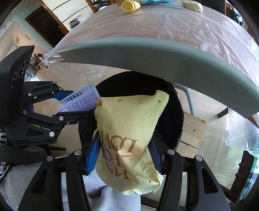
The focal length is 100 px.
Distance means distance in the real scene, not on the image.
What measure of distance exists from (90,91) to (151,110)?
90 mm

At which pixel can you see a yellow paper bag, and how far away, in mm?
(127,129), 83 mm

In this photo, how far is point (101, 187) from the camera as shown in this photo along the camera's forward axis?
0.765ft

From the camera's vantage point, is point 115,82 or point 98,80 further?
point 98,80

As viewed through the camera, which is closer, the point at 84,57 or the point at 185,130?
the point at 84,57

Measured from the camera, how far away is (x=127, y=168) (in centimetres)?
7.6

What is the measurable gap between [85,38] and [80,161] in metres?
0.198

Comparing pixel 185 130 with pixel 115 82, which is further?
pixel 185 130

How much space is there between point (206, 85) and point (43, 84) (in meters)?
0.232

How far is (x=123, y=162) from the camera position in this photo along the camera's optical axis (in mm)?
77

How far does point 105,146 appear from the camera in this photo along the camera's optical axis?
0.091 m

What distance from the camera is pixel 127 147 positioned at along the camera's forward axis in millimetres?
80

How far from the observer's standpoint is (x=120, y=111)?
0.304 feet

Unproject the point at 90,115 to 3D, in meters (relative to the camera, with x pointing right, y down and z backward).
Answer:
(-0.052, 0.010, -0.147)

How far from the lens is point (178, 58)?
0.199 feet

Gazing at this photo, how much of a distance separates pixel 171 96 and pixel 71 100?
171mm

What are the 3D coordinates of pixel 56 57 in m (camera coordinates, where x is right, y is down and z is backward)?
(-0.168, -0.128, -0.176)

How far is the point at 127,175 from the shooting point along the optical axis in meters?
0.077
